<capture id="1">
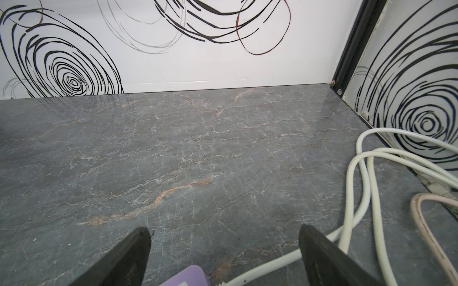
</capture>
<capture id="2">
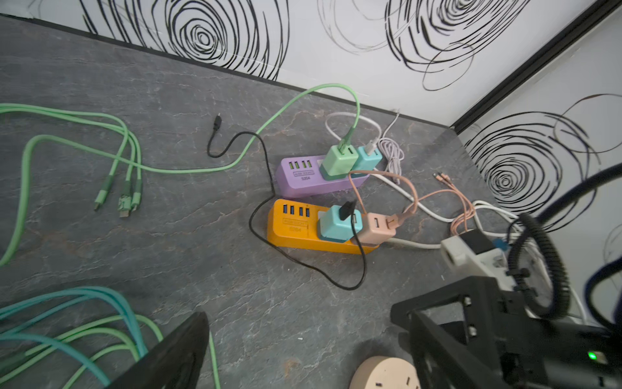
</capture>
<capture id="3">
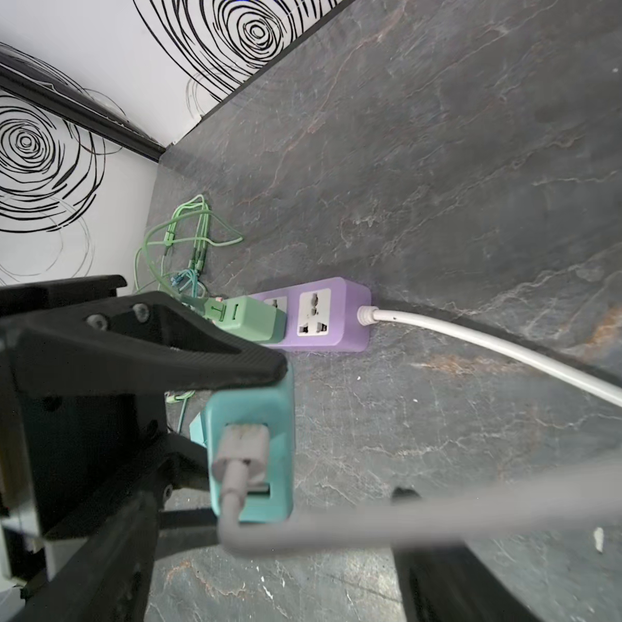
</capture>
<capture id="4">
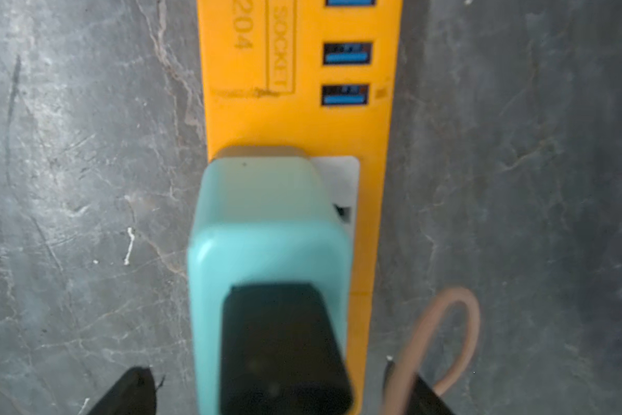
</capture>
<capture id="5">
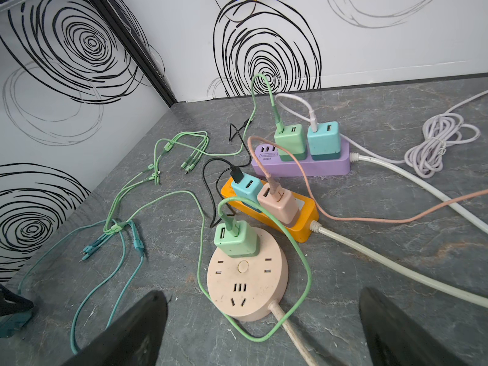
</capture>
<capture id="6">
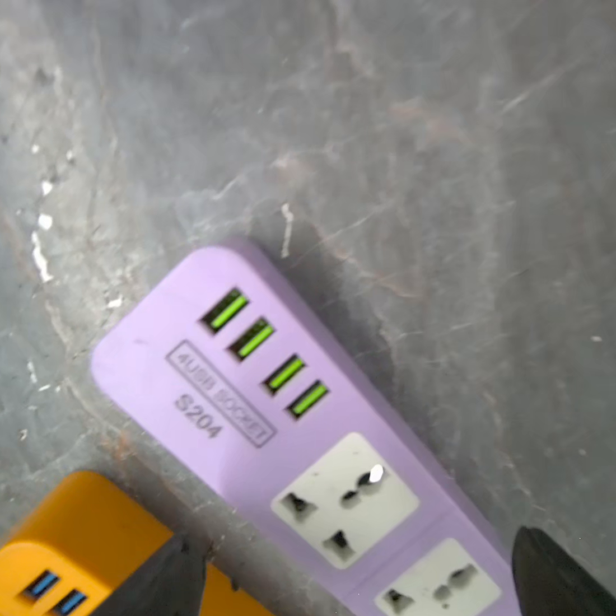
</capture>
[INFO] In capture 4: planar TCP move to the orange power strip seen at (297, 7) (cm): right: 0.9; up: 8.5
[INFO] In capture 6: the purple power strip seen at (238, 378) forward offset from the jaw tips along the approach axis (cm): 2.6
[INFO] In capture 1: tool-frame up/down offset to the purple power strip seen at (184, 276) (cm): down: 8.8
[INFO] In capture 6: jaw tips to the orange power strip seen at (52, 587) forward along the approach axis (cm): 0.6
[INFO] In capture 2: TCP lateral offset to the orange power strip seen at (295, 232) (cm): left: 1.4
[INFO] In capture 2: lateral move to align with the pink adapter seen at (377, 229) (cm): right: 8.5
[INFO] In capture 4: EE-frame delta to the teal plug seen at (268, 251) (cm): right: 0.1; up: 5.6; back: 2.0
